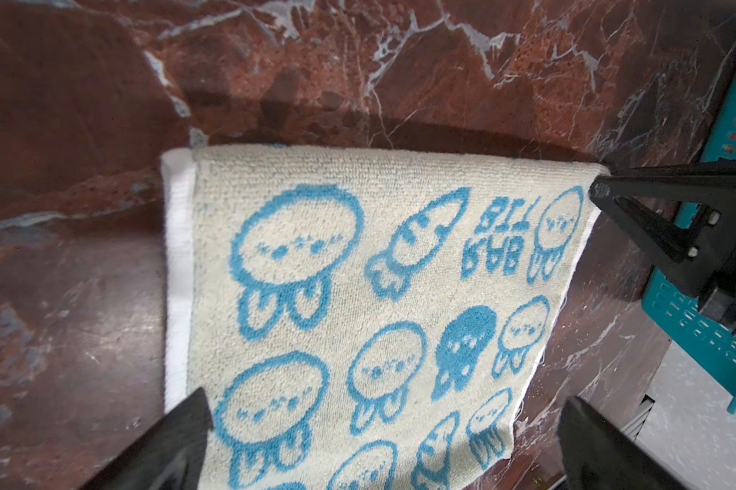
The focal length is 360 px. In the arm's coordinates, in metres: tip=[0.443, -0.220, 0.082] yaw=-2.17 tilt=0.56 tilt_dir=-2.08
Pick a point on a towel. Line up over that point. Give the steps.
Towel: at (368, 275)
Where the gripper would land: (295, 292)
Error right in the image ≈ 0.034 m
Error up in the image ≈ -0.004 m
Image right, in the arm's axes = (cos(yaw), sin(yaw)) = (cos(-2.17), sin(-2.17)) = (-0.564, -0.826)
Image up, in the arm's axes = (-sin(yaw), cos(yaw)) = (0.826, -0.564)
Move = error right · image right + error up · image up = 0.034 · (-0.564, -0.826) + (-0.004) · (0.826, -0.564) = (-0.022, -0.026) m
New position = tip + move = (0.443, -0.220) + (-0.022, -0.026) = (0.421, -0.246) m
Length of the move = √((-0.022)² + (-0.026)²) = 0.034 m
Already lined up (within 0.02 m)? 0.034 ≥ 0.02, so no
